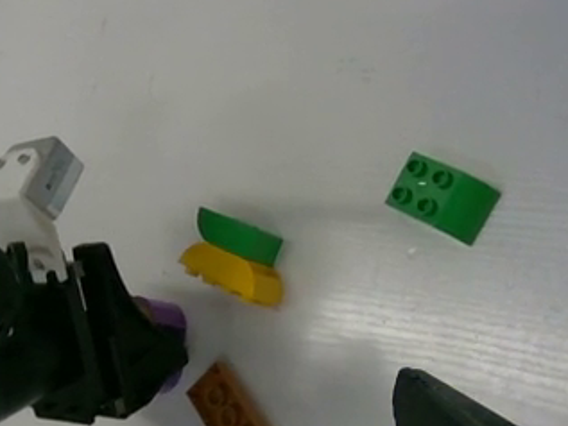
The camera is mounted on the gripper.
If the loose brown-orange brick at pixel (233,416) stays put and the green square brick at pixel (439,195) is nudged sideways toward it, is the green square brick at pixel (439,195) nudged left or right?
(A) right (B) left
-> (B)
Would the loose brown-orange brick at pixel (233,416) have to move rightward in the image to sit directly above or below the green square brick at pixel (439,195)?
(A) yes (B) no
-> (A)
